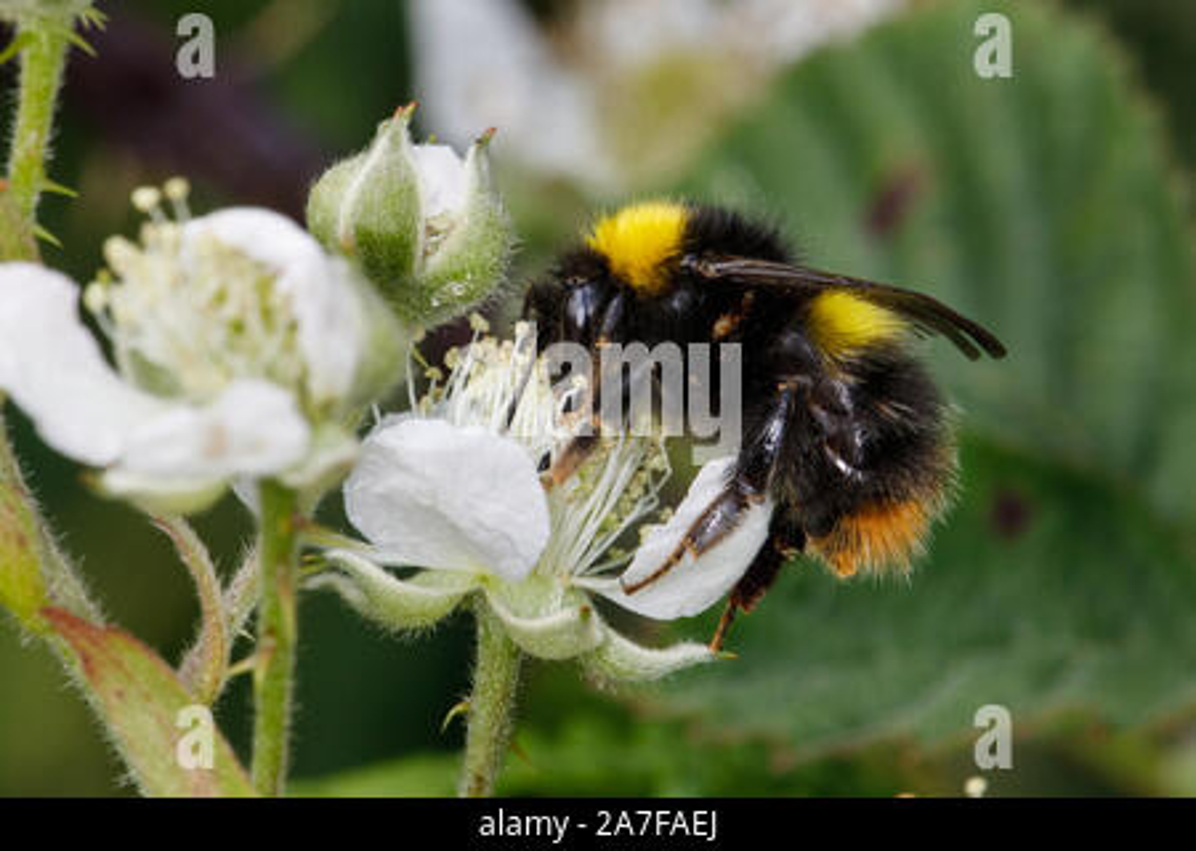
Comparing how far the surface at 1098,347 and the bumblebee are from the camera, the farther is the surface at 1098,347.
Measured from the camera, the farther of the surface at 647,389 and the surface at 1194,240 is the surface at 1194,240.
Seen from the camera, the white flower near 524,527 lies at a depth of 10 centimetres.
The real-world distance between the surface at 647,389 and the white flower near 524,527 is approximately 1 centimetre.
